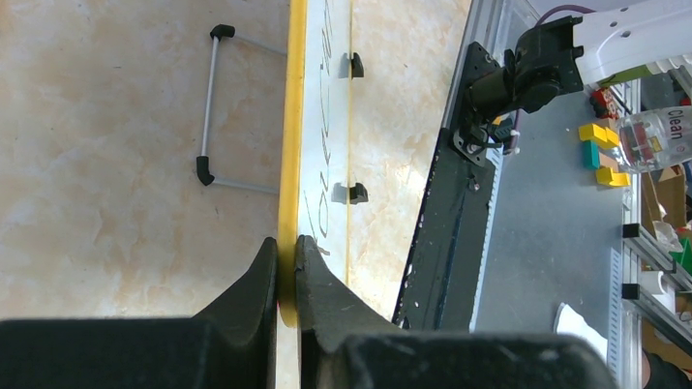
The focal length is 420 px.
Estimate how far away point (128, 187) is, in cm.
33.0
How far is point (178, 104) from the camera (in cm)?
36.6
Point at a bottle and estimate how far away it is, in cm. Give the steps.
Location: (657, 130)
Endpoints: (651, 111), (659, 168)
Size in pixels = √((659 − 651)² + (168 − 111)²) = 58 px
Real size ≈ 11.3 cm
Depth = focal length × real size ÷ size in pixels = 420 × 11.3 ÷ 58 = 81.8 cm
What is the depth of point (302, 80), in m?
0.151
